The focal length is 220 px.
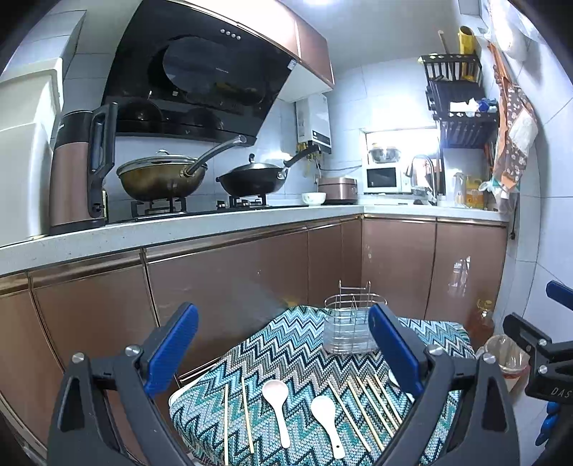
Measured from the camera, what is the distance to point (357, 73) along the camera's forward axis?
1.548 meters

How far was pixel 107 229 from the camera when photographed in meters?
0.300

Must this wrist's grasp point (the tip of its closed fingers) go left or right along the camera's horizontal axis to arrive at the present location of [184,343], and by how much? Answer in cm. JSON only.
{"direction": "left", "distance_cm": 5.1}

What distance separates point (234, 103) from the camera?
0.929 metres

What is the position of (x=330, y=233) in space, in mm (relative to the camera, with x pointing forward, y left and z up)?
(940, -203, 35)

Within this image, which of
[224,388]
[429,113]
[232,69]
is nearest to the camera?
[224,388]

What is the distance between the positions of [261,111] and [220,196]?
534mm

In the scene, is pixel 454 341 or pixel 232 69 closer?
pixel 454 341

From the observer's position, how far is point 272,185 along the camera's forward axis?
930mm

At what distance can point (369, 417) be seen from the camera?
10.74 inches

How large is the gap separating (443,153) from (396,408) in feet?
5.690

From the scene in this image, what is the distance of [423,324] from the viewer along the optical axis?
53.9 cm

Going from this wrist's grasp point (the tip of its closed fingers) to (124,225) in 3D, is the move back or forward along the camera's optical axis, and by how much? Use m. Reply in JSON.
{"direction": "forward", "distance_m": 0.197}

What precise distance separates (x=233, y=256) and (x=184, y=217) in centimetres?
16.4

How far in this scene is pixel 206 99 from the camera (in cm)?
80.2

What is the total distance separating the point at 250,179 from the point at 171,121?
0.486 metres

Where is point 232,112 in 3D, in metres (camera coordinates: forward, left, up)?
(0.975, 0.265, 0.663)

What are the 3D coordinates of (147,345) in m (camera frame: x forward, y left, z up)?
(0.075, 0.060, -0.046)

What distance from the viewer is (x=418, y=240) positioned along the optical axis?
1.061 metres

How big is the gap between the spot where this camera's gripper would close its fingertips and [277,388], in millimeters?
336

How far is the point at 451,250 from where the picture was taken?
0.936 m

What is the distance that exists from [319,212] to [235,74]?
0.730 metres

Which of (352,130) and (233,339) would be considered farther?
(352,130)

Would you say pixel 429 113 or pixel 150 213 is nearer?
pixel 150 213

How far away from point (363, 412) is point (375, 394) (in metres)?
0.055

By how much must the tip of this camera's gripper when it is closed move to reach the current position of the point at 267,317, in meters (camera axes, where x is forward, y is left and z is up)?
(0.531, 0.051, -0.203)

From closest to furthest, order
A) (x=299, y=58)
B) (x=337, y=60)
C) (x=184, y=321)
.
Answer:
1. (x=184, y=321)
2. (x=299, y=58)
3. (x=337, y=60)
